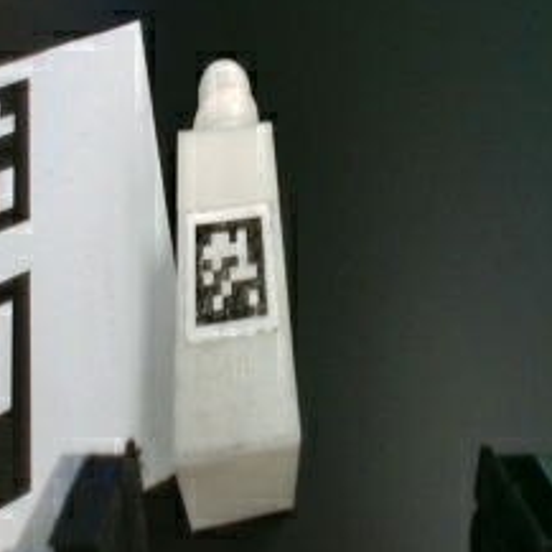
the spot at (x=209, y=125) z distance from camera: 137 millimeters
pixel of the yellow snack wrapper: can't see any yellow snack wrapper
the spot at (x=298, y=123) depth from viewpoint: 175 millimeters
can see the marker board: yes
